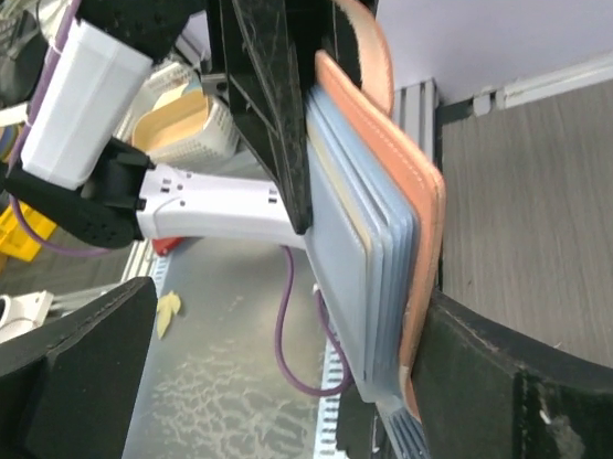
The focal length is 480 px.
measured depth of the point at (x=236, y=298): 697 millimetres
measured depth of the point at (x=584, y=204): 502 millimetres
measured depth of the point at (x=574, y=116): 558 millimetres
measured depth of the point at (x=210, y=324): 698 millimetres
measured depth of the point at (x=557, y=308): 465 millimetres
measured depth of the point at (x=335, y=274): 157 millimetres
